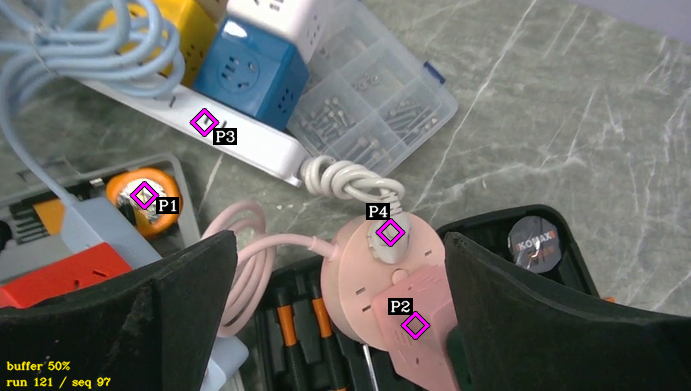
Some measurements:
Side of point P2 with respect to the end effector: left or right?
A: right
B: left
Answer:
A
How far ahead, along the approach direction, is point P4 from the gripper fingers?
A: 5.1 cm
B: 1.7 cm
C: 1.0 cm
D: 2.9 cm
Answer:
A
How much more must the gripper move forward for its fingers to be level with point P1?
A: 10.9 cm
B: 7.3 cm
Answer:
A
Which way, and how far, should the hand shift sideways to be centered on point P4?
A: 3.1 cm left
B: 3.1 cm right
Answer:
B
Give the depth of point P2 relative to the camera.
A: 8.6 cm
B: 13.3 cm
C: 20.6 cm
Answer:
C
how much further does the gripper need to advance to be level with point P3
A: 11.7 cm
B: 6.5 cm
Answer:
A
